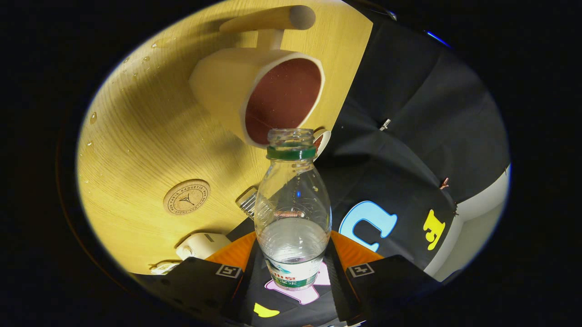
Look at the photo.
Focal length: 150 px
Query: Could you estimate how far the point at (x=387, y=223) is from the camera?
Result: approximately 0.620 meters
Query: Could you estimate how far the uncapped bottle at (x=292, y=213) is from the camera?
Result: approximately 0.092 meters
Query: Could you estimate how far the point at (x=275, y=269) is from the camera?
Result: approximately 0.105 meters
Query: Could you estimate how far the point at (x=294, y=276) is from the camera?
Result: approximately 0.103 meters
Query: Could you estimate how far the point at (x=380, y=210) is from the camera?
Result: approximately 0.654 meters
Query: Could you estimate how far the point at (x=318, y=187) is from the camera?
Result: approximately 0.097 meters
